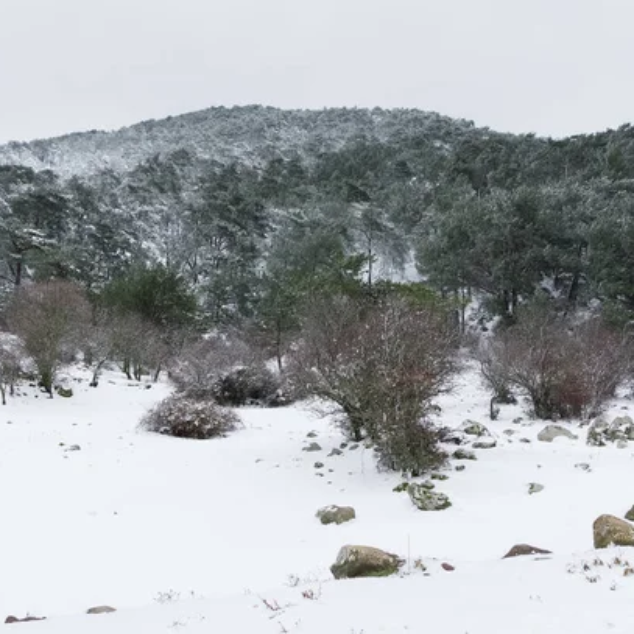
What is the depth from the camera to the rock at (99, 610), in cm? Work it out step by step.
Edge pixels: (86, 611), (115, 608)
Real size parallel to the image plane ~ 32.4 cm
Size in the image = sqrt((115 - 86)**2 + (611 - 608)**2) = 29 px
Focal length ~ 540 px
Distance from the camera = focal length * real size / size in the image = 540 * 32.4 / 29 = 603.3 cm
